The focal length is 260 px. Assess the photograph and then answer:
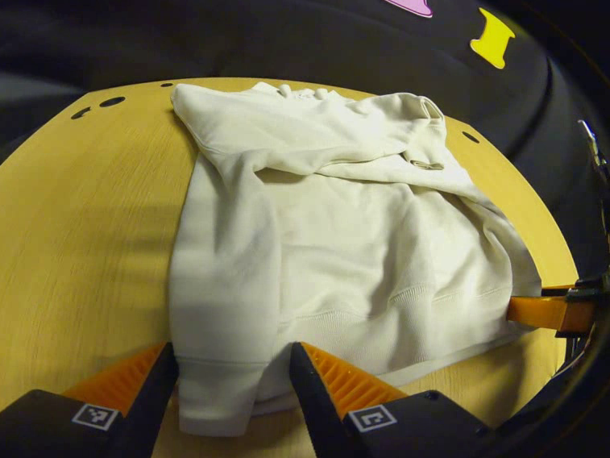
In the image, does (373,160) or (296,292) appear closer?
(296,292)

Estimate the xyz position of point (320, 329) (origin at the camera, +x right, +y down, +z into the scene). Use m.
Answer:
(0.012, 0.067, 0.143)

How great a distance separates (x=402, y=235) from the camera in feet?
0.673

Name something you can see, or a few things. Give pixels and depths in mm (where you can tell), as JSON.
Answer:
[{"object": "sweatshirt", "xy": [335, 246], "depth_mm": 191}, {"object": "tabletop", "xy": [43, 253], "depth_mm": 129}, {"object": "wall", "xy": [238, 35]}]

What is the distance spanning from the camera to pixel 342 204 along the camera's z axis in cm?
22.8

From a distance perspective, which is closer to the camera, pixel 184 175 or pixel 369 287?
pixel 369 287

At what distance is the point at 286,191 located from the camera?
8.77 inches

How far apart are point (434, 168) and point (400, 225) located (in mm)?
137

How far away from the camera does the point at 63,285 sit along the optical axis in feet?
0.396

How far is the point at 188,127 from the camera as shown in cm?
26.8

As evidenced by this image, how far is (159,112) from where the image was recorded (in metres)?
0.312

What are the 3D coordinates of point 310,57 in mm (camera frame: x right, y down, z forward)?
(43, -414, 443)

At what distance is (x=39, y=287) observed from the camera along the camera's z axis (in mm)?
111

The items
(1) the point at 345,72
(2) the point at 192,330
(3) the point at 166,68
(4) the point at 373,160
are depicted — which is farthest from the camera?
(1) the point at 345,72

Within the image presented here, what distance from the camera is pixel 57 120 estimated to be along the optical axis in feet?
0.912

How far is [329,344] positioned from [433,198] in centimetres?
20.3

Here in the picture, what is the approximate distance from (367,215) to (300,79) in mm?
468

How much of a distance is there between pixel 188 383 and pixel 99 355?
0.212ft
